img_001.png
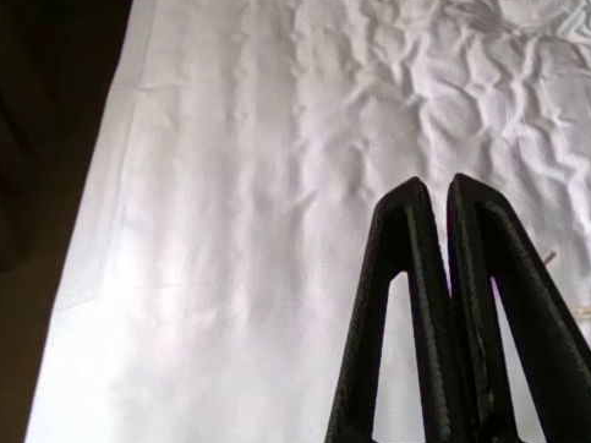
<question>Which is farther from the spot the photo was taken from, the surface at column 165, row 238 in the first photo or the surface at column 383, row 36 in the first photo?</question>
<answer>The surface at column 383, row 36 in the first photo.</answer>
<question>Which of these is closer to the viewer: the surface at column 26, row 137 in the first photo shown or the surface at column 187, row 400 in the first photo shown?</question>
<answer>The surface at column 187, row 400 in the first photo shown.</answer>
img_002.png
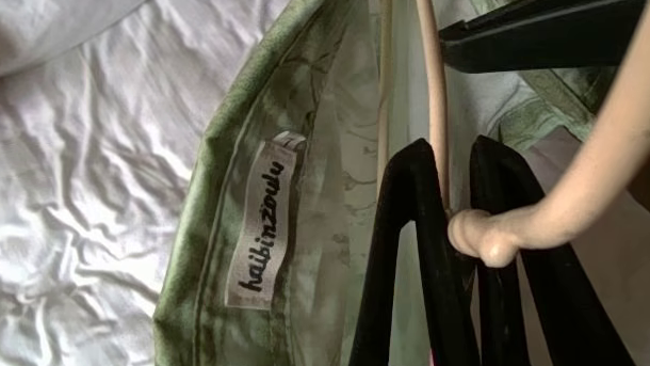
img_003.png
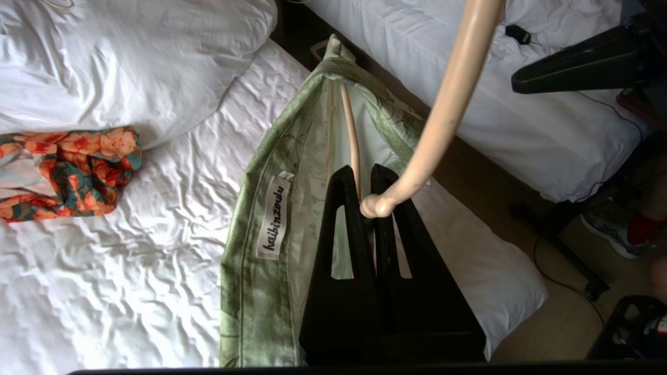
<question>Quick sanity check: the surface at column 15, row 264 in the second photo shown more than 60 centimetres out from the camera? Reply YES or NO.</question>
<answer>YES.</answer>
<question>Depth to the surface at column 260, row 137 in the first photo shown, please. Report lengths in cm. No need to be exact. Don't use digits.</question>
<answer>Eighty-four centimetres.</answer>
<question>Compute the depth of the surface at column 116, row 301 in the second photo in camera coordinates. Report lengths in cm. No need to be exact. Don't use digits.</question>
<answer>Eighty-five centimetres.</answer>
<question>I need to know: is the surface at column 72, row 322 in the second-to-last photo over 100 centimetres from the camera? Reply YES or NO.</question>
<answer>NO.</answer>
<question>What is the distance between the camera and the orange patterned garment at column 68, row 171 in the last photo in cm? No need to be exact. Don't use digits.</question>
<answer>Eighty-five centimetres.</answer>
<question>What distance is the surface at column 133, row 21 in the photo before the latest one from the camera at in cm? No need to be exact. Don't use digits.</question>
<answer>One hundred six centimetres.</answer>
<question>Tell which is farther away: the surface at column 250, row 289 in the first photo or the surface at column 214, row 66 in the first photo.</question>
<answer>The surface at column 214, row 66 in the first photo.</answer>
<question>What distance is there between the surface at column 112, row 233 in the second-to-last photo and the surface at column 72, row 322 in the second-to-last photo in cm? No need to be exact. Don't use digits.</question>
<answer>Twelve centimetres.</answer>
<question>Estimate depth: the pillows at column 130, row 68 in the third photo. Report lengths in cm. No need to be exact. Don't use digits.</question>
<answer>Eighty-nine centimetres.</answer>
